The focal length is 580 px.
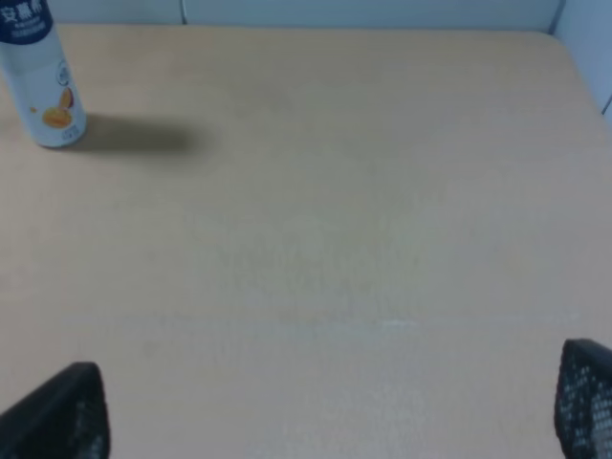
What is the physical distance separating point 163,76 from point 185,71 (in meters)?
0.024

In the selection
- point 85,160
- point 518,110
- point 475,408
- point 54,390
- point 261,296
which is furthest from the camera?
point 518,110

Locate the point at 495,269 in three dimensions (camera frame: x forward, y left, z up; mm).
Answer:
(445, -143, -30)

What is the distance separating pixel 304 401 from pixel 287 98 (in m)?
0.308

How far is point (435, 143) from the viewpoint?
21.06 inches

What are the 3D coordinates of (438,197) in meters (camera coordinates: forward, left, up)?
(0.491, -0.110, 0.028)

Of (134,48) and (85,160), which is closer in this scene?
(85,160)

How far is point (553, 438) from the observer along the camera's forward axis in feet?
1.192

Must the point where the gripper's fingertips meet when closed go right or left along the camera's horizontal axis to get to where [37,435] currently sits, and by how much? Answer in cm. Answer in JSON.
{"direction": "left", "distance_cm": 4.6}

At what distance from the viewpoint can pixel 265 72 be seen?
0.589 metres

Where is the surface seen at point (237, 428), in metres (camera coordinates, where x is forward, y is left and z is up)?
(0.355, 0.043, -0.120)

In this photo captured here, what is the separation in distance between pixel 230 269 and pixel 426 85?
29.6 centimetres

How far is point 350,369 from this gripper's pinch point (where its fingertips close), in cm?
27.3

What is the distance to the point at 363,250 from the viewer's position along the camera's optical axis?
1.476ft

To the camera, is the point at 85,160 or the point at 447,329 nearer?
the point at 447,329

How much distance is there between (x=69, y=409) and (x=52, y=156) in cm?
43.6

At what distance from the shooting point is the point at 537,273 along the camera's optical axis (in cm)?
44.5

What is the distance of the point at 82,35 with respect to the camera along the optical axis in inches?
24.05

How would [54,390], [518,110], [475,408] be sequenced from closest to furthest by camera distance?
[54,390] → [475,408] → [518,110]

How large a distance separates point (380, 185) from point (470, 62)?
21.9 centimetres

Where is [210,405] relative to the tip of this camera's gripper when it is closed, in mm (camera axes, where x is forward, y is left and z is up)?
(243, 63, -79)

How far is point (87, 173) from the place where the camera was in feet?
1.589

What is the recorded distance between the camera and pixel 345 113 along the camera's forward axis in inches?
21.88

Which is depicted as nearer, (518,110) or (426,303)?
(426,303)

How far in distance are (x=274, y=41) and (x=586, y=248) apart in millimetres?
371

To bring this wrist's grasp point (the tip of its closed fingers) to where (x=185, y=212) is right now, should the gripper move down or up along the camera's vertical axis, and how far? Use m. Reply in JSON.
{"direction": "up", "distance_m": 0.044}

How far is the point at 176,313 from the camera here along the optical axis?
40.4 centimetres
